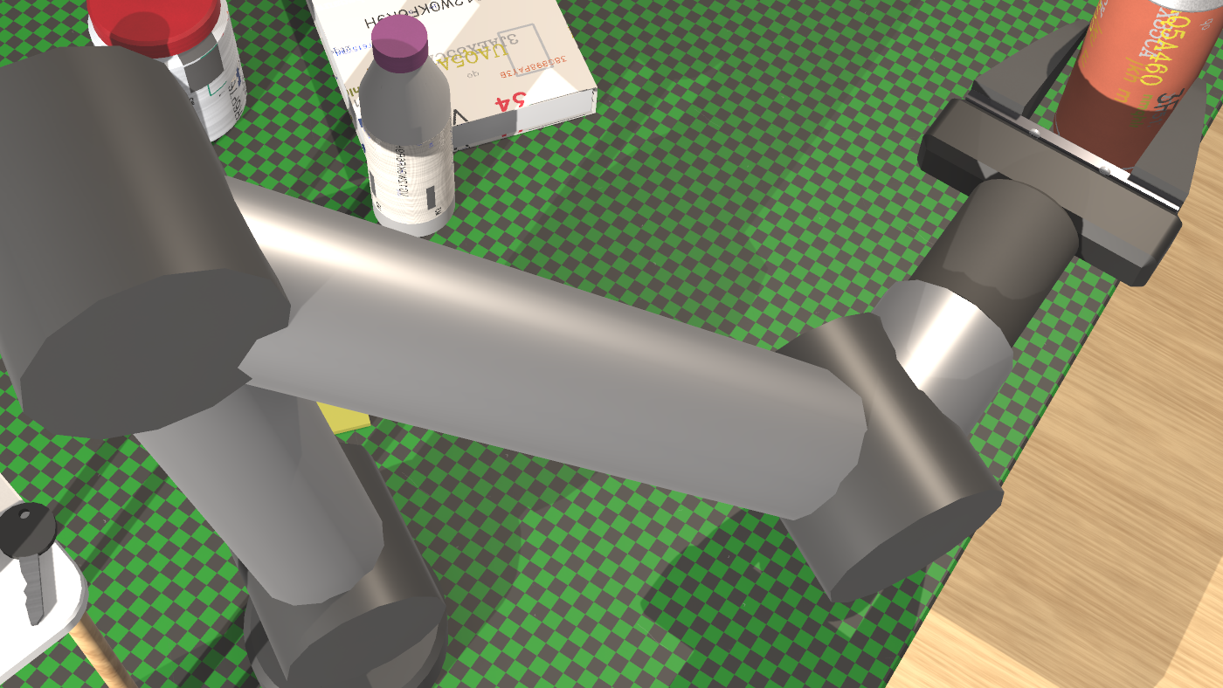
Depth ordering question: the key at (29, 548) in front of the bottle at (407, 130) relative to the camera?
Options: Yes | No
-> Yes
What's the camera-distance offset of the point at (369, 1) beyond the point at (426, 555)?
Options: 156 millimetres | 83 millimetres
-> 156 millimetres
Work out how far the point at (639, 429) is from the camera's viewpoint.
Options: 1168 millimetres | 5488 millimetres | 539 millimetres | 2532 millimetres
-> 539 millimetres
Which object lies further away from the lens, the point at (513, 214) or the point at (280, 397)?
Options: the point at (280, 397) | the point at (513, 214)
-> the point at (513, 214)
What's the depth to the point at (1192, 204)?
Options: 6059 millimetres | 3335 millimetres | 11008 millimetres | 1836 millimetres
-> 1836 millimetres
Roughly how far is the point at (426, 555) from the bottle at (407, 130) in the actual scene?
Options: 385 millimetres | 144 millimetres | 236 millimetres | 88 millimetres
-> 236 millimetres
